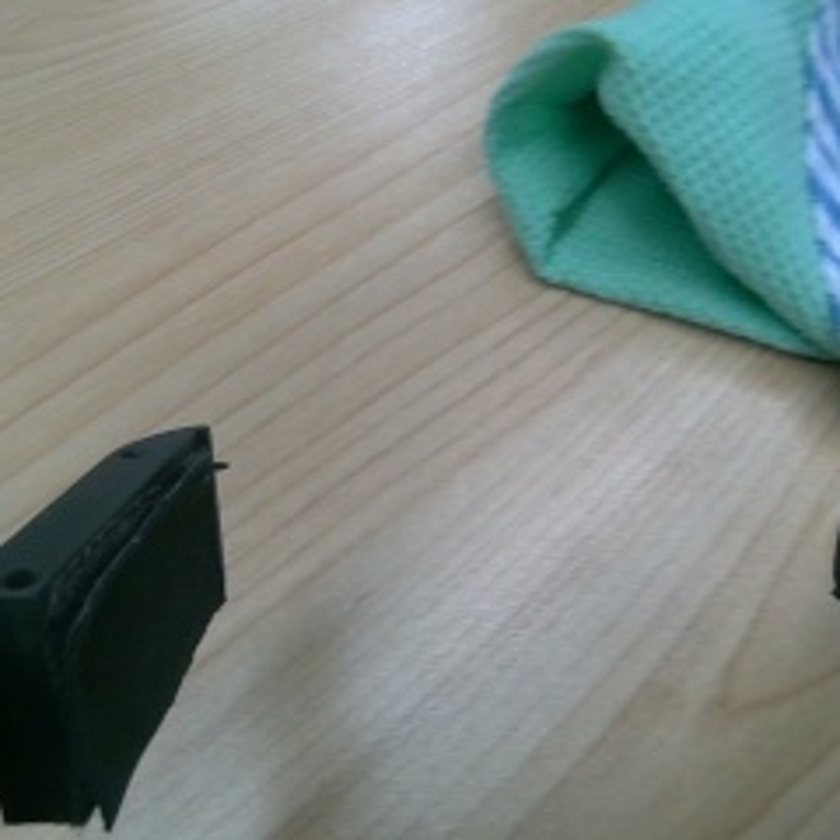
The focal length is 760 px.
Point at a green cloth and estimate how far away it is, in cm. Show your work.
Position in the image: (645, 113)
Opposite edges: (505, 195), (801, 173)
Size in the image = sqrt((801 - 505)**2 + (195 - 173)**2) = 297 px
Physical size ~ 5.6 cm
Depth = focal length * physical size / size in the image = 760 * 5.6 / 297 = 14.3 cm
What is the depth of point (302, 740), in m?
0.12
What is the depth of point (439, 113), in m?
0.18
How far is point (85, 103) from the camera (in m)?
0.19
